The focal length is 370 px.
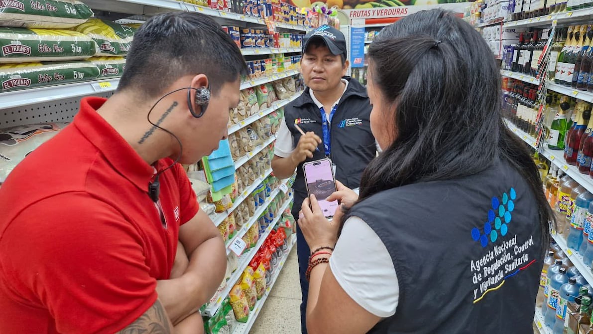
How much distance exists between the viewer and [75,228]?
78cm

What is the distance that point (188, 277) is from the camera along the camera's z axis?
3.90 ft

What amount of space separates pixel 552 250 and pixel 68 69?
11.6ft

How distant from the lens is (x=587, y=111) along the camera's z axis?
247cm

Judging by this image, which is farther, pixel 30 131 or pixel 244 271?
pixel 244 271

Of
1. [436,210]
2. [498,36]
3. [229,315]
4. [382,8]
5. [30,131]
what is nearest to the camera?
[436,210]

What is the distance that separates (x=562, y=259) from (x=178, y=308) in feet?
9.71

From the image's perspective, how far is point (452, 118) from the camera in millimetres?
912

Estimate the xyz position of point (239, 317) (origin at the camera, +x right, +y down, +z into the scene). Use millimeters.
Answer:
(-433, 1149, 2824)

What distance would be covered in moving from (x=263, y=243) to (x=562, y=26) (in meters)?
3.25

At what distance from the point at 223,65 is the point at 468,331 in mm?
970

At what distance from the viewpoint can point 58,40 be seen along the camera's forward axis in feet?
4.40

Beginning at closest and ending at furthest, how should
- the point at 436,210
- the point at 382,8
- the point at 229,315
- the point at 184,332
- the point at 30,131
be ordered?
1. the point at 436,210
2. the point at 184,332
3. the point at 30,131
4. the point at 229,315
5. the point at 382,8

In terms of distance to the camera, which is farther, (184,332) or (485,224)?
(184,332)

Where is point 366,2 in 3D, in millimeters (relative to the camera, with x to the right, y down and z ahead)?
(2182, -5100, 11508)

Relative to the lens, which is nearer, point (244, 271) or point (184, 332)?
point (184, 332)

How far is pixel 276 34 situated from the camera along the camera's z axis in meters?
3.64

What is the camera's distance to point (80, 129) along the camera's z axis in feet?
3.00

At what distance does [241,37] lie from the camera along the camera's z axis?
2982 mm

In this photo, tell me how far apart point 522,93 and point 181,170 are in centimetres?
377

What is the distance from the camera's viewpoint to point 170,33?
3.39ft

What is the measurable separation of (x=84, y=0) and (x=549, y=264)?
3.65 m

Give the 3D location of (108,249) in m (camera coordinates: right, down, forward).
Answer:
(-0.42, 0.18, 0.82)
